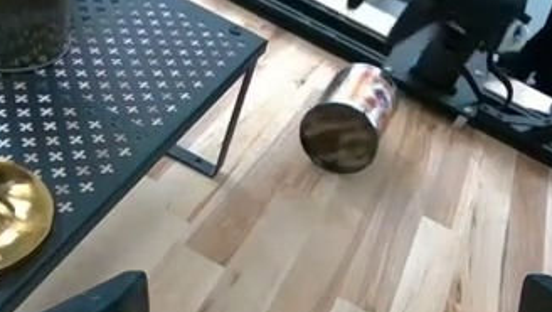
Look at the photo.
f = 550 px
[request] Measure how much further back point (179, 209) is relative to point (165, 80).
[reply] 0.109 meters
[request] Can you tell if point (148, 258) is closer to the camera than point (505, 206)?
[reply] Yep
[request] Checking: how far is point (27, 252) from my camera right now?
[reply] 0.223 meters
